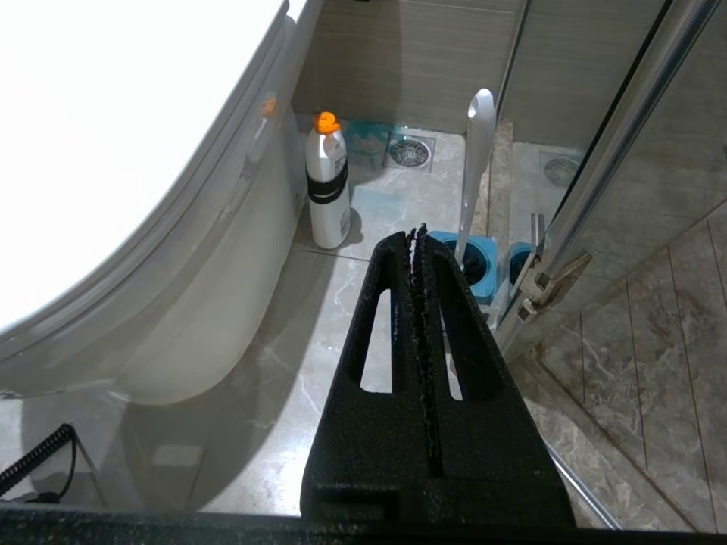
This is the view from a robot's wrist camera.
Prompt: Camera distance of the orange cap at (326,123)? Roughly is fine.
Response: 629 mm.

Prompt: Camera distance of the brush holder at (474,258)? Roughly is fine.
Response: 638 mm.

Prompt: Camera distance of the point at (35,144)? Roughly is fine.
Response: 396 mm.

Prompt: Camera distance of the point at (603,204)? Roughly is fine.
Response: 356 mm.

